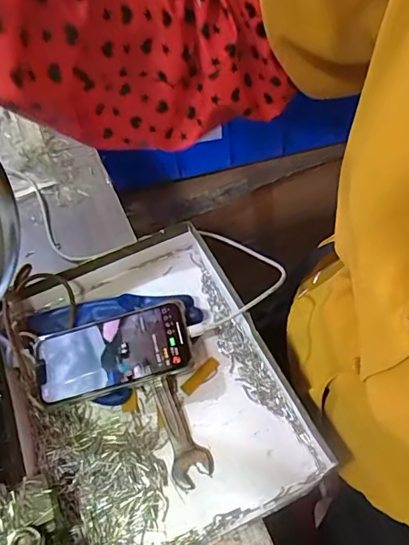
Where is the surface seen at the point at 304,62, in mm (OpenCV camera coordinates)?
(67, -139, 318)

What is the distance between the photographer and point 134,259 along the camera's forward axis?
51.8 centimetres

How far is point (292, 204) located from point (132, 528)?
2.769 ft

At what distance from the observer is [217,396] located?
41.9cm

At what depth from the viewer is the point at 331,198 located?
3.564 feet

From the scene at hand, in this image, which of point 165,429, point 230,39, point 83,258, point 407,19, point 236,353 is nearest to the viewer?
point 407,19

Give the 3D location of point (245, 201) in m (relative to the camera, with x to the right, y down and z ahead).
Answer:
(0.088, -0.150, 1.000)

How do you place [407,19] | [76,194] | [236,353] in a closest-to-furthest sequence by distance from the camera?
[407,19], [236,353], [76,194]

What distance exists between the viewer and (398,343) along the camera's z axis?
0.247 meters

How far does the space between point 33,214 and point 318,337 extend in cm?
38.8

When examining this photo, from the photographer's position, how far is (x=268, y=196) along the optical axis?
102.0cm

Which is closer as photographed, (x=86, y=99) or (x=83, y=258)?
(x=86, y=99)

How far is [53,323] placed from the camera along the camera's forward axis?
1.556 feet

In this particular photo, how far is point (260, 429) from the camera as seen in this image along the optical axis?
39.8cm

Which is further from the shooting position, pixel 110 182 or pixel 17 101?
pixel 110 182

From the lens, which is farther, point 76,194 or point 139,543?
point 76,194

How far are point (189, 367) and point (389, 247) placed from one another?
22.9 cm

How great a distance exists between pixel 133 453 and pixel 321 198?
844 mm

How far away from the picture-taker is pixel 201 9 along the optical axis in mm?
302

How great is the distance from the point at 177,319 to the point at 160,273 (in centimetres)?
8.8

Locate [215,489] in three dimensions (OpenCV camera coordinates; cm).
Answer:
(0.9, 18.0, 36.9)

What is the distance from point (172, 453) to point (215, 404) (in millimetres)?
58

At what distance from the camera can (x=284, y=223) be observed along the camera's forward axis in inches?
44.26
